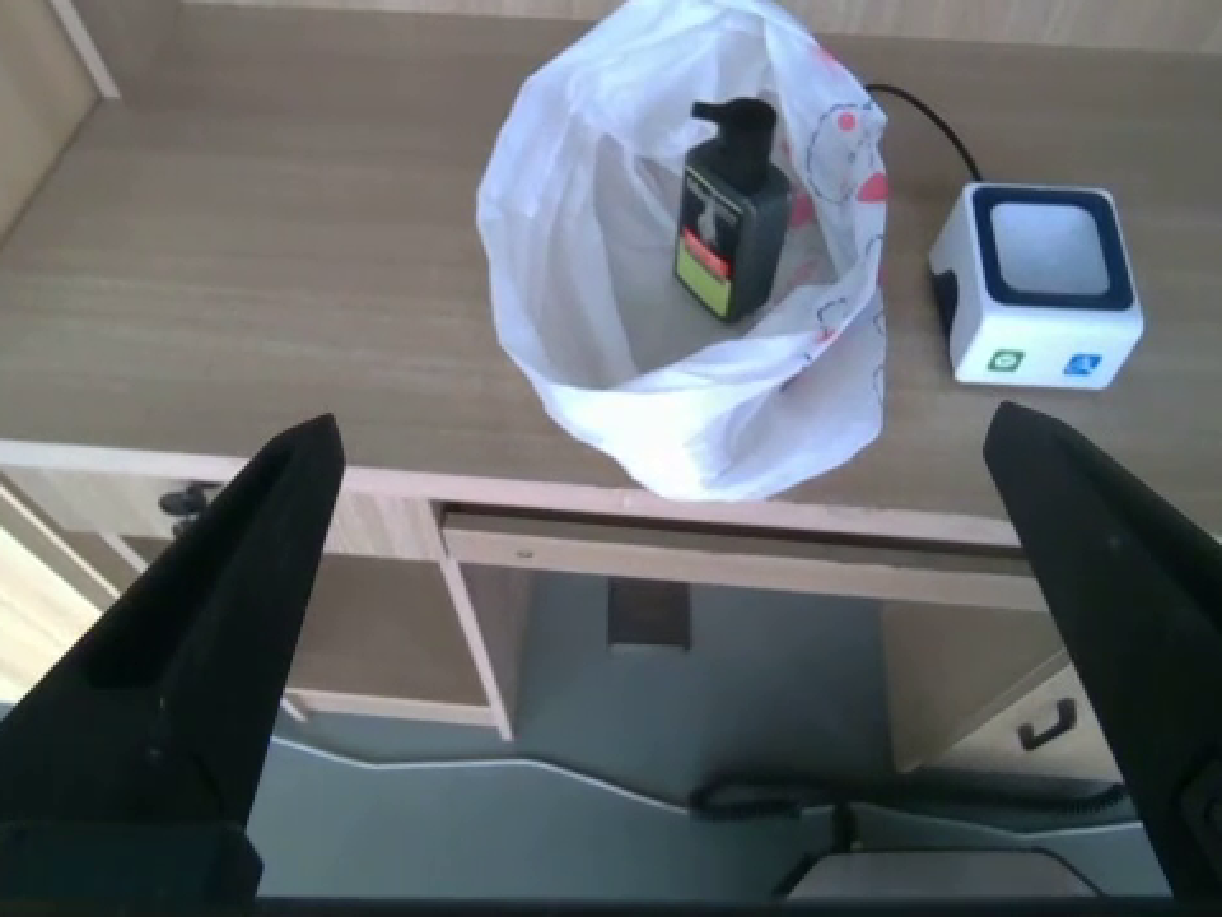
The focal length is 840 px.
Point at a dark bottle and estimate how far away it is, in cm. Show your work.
Position in the image: (739, 189)
Edge pixels: (720, 318), (748, 99)
Apparent size = √((748 − 720)² + (318 − 99)²) = 221 px
Real size ≈ 13.2 cm
Depth = focal length × real size ÷ apparent size = 840 × 13.2 ÷ 221 = 50.2 cm
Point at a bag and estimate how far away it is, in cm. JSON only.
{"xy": [726, 408], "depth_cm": 41.4}
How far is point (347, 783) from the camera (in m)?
1.07
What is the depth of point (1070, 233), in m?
0.50
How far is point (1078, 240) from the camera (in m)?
0.50
